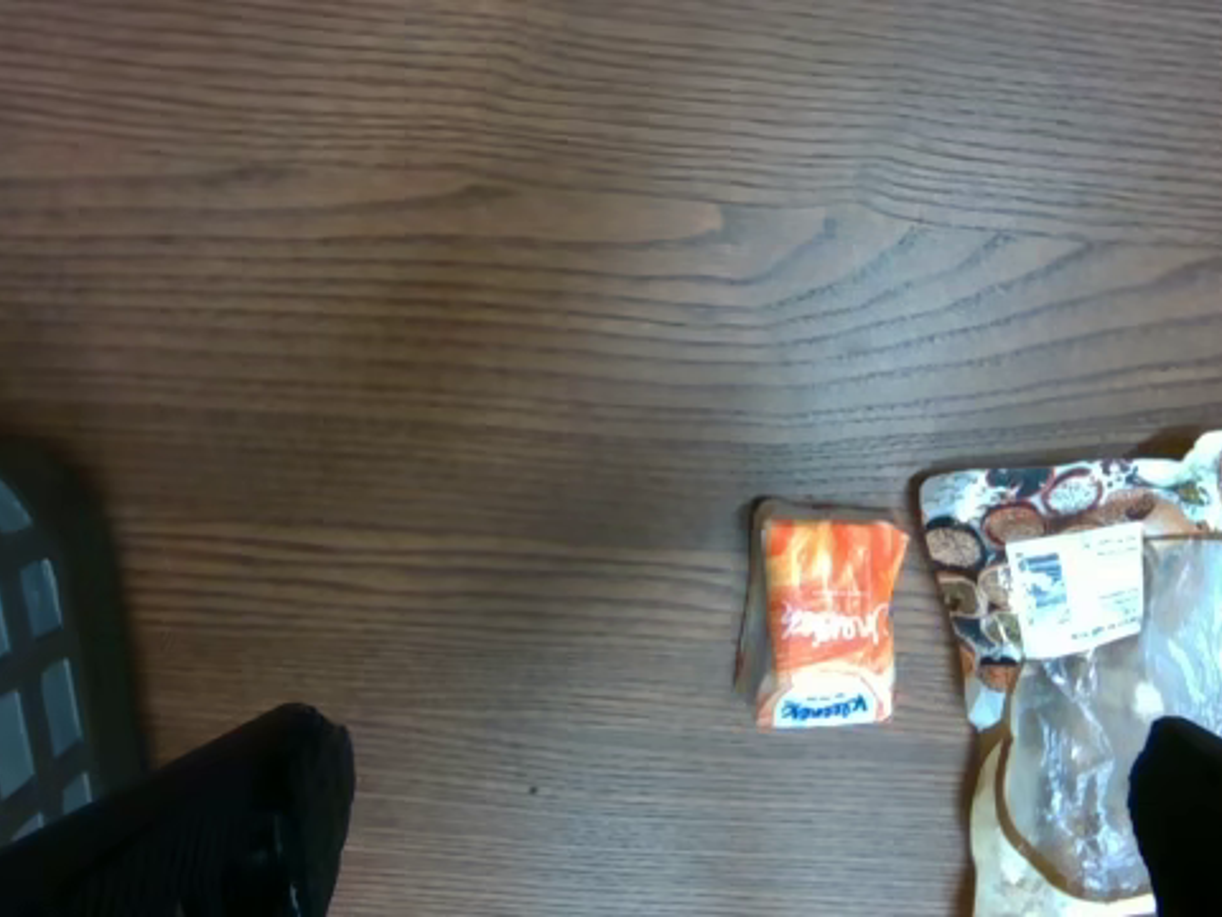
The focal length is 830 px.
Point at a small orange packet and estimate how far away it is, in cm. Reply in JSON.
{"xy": [828, 551], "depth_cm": 27.7}
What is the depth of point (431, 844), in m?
0.313
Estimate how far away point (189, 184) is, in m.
0.275
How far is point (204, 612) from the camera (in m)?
0.295
